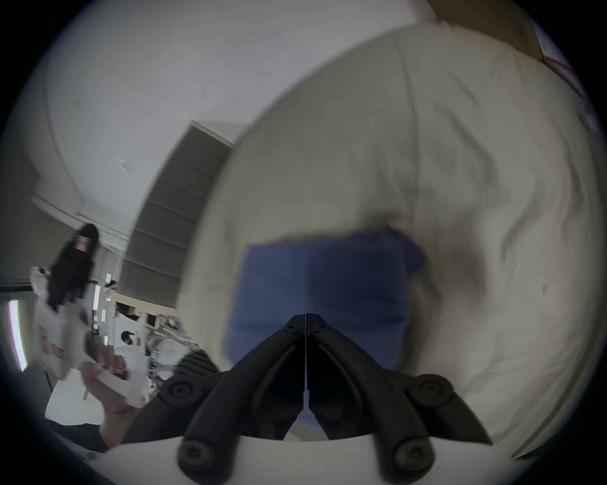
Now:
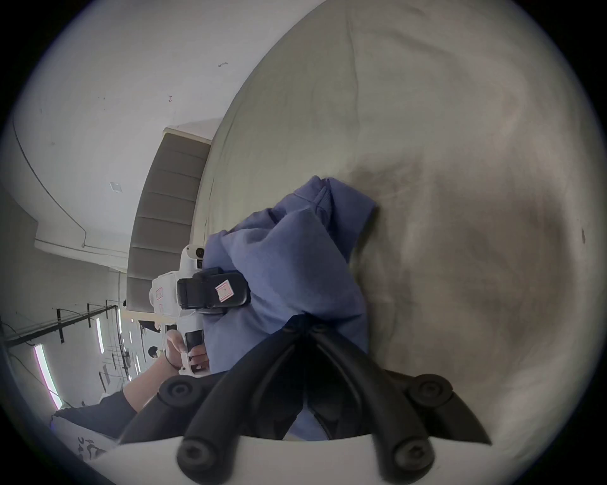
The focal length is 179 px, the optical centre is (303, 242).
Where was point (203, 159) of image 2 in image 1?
[221, 160]
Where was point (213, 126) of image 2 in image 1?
[237, 130]
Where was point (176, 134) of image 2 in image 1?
[200, 129]
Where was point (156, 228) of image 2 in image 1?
[161, 217]
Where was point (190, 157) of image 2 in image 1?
[208, 155]
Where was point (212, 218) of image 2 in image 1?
[233, 225]
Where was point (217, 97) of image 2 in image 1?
[248, 103]
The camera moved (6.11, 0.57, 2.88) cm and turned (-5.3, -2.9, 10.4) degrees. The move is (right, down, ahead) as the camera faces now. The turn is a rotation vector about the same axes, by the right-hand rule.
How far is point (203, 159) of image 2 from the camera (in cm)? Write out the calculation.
Match in image 1: (221, 160)
Lens distortion: too large to triangulate
Depth: about 100.4 cm
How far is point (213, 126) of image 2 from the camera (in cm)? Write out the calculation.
Match in image 1: (237, 130)
Lens distortion: too large to triangulate
Depth: about 95.9 cm
